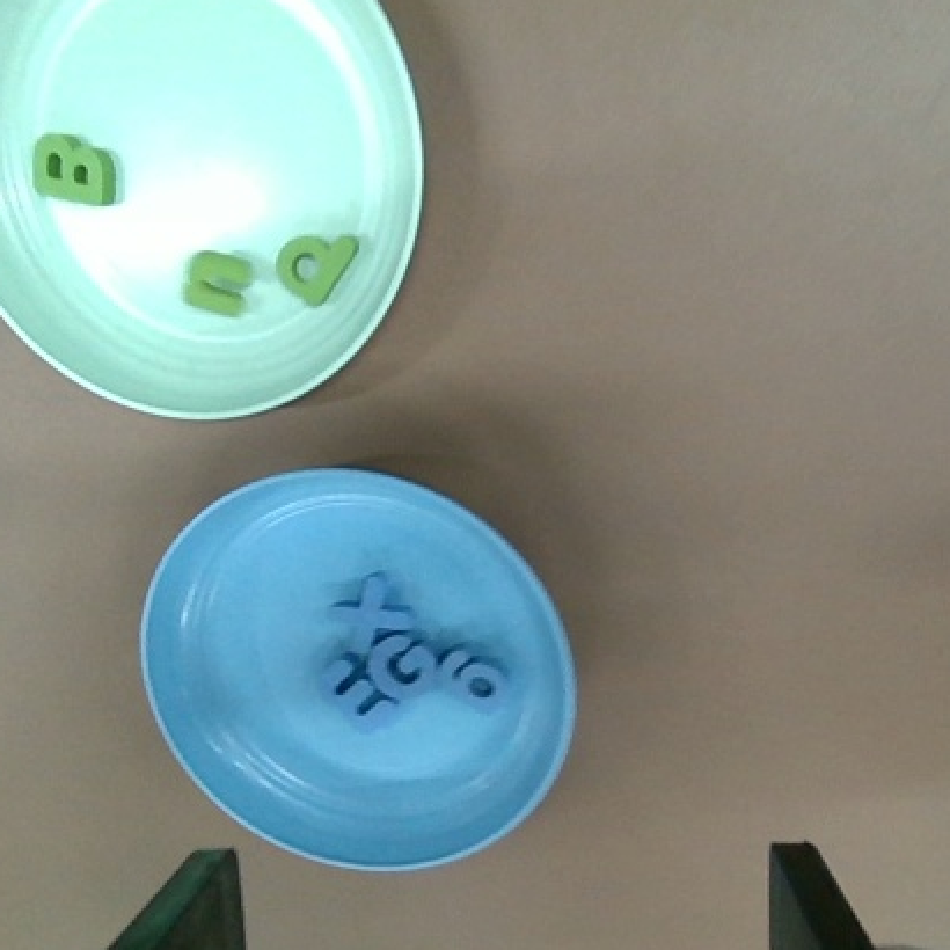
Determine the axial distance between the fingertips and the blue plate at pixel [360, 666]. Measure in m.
0.253 m ahead.
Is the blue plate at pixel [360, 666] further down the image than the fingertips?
No.
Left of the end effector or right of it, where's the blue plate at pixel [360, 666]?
Left.
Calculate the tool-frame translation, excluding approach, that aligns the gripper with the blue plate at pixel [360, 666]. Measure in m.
It's 0.084 m left and 0.032 m down.
